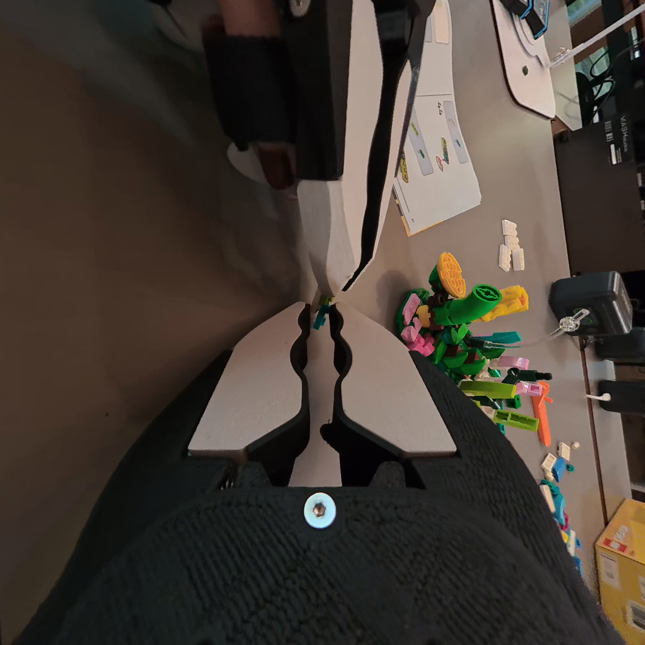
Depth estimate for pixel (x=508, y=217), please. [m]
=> 0.302 m.
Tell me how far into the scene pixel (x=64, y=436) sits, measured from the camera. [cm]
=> It's roughly 9.3 cm from the lens.
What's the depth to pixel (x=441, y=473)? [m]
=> I'd estimate 0.059 m.
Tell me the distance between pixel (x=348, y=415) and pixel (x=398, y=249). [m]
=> 0.156 m
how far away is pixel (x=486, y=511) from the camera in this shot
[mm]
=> 53 mm, roughly.
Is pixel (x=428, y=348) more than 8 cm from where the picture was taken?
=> Yep.
